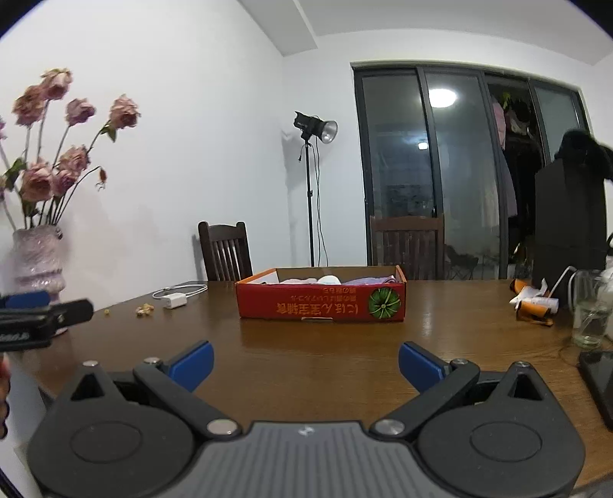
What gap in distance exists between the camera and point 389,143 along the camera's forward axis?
2.036 m

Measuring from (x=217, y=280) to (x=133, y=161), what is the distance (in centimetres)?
53.2

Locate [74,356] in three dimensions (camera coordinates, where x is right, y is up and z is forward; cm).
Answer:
(-39.5, -13.4, 34.4)

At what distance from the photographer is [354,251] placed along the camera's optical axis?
2.148 m

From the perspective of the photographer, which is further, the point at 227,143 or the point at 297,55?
the point at 297,55

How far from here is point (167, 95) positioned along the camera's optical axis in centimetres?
84.2

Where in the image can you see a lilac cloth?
[374,280]

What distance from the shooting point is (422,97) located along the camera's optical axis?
1844 millimetres

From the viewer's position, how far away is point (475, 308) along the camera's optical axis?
511mm

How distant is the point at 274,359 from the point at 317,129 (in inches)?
71.21

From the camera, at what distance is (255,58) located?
149.3 centimetres

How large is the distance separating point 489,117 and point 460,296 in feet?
6.750

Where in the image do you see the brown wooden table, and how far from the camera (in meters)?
(307, 345), 0.411 meters

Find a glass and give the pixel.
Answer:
(590, 310)

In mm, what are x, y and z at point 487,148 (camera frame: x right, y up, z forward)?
(1437, 1037, 1794)

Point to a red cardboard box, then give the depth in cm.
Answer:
(322, 305), 51.7 cm

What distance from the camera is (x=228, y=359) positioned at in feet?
1.219

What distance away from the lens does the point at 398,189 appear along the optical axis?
209.6cm

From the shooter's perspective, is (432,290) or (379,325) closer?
(379,325)

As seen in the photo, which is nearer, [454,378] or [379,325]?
[454,378]

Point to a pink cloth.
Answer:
(301, 280)

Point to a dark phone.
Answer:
[600,375]

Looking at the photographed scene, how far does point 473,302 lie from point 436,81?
2198 mm
